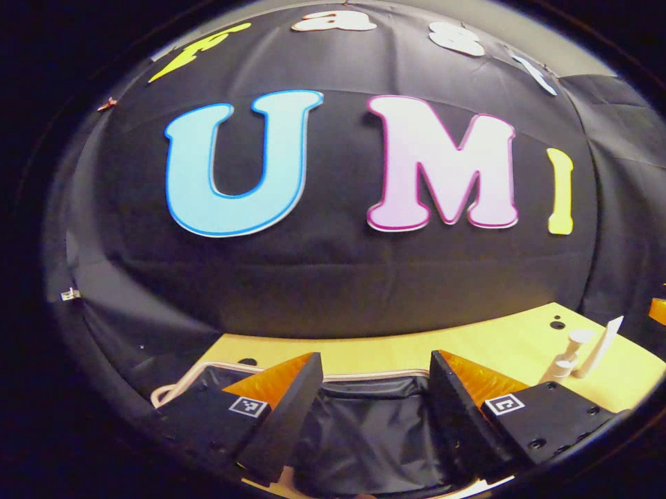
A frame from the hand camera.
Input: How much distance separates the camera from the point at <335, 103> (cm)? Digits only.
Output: 33.0
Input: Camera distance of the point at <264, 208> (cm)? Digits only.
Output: 36.5
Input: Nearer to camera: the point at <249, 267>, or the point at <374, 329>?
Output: point at <249, 267>
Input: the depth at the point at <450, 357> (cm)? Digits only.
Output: 10.8
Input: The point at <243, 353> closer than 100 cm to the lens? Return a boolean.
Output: True
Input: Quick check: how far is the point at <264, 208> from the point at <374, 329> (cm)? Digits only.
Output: 37.5
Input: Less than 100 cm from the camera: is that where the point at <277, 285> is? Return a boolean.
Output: True
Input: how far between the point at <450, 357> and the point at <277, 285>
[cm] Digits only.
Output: 36.8
